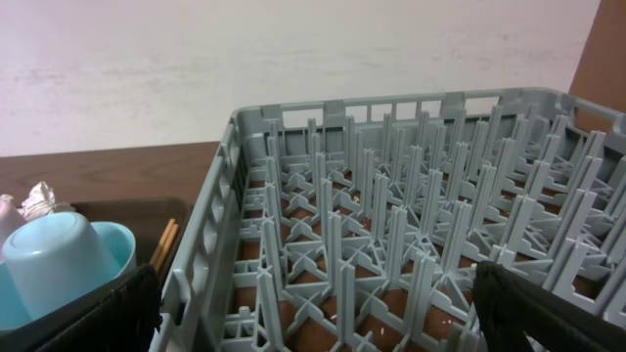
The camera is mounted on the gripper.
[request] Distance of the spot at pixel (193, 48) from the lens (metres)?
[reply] Its depth is about 0.528 metres.
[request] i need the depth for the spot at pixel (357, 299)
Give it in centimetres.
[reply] 27.3 centimetres from the camera.
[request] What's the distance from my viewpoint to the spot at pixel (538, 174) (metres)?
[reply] The spot at pixel (538, 174) sits about 0.327 metres away.
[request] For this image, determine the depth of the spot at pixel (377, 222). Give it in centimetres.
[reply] The depth is 32.3 centimetres.
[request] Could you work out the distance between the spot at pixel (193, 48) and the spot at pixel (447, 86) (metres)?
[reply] Estimated: 0.455 metres.
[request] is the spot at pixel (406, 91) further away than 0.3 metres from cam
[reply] Yes.
